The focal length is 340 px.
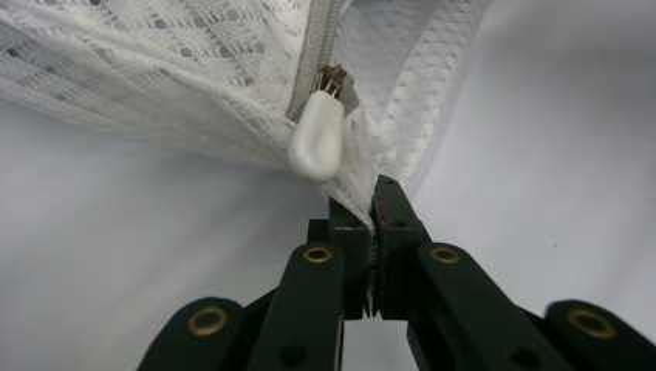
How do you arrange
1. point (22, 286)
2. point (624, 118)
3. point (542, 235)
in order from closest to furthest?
point (22, 286) → point (542, 235) → point (624, 118)

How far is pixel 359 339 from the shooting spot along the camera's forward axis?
0.115 metres

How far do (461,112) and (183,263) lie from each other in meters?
0.128

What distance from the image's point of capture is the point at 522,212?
5.43 inches

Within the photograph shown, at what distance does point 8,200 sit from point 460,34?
186mm

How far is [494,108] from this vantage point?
0.151 m

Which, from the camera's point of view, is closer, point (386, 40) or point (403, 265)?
point (403, 265)

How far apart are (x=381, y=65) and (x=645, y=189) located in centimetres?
13.2

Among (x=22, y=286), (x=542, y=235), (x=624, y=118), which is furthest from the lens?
(x=624, y=118)

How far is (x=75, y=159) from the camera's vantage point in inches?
4.66

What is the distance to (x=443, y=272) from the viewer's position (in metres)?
0.064

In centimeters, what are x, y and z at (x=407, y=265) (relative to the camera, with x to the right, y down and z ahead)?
(1.8, 1.8, 7.5)

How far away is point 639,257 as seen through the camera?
14.0cm

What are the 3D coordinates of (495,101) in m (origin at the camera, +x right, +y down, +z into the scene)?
(0.076, -0.039, 0.152)

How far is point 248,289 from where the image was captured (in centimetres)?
11.5

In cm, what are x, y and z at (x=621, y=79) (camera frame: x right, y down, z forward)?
(14.7, -5.4, 16.8)

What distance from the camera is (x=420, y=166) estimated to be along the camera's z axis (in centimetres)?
12.7

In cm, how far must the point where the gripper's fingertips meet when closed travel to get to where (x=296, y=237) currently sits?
2.3

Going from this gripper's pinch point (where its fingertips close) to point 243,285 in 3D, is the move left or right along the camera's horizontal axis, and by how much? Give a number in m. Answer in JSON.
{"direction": "left", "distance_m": 0.039}

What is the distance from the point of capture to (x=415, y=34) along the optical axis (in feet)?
0.478

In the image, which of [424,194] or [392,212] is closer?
[392,212]

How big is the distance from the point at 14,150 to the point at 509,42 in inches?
8.33

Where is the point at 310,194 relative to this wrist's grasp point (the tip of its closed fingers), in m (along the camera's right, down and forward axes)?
(-0.016, -0.005, 0.003)

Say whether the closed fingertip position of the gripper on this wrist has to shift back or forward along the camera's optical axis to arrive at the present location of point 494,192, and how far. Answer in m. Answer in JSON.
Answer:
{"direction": "forward", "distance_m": 0.025}

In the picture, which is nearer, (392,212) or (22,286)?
(392,212)

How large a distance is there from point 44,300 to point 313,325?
0.337 ft

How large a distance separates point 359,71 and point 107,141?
0.327 feet
